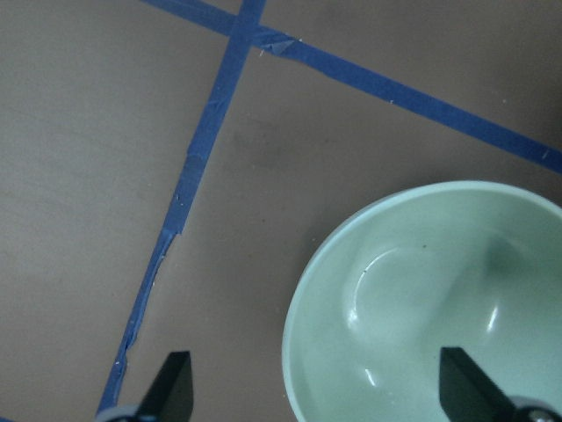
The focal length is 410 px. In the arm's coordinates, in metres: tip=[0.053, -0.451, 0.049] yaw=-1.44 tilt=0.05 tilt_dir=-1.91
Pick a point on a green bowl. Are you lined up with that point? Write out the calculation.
Green bowl: at (453, 263)
Spot straight below the gripper: (307, 336)
Gap right in the image ≈ 0.076 m
Gap up in the image ≈ 0.023 m
Image right, in the arm's axes = (cos(yaw), sin(yaw)) = (cos(-1.44), sin(-1.44)) = (0.130, -0.991)
Image up, in the arm's axes = (-sin(yaw), cos(yaw)) = (0.991, 0.130)
Move = gap right × image right + gap up × image up = 0.076 × (0.130, -0.991) + 0.023 × (0.991, 0.130) = (0.033, -0.072) m
New position = tip + move = (0.053, -0.451) + (0.033, -0.072) = (0.086, -0.523) m
Length of the move = √(0.033² + (-0.072)²) = 0.079 m
Lined up (within 0.02 m)? 0.079 ≥ 0.02, so no
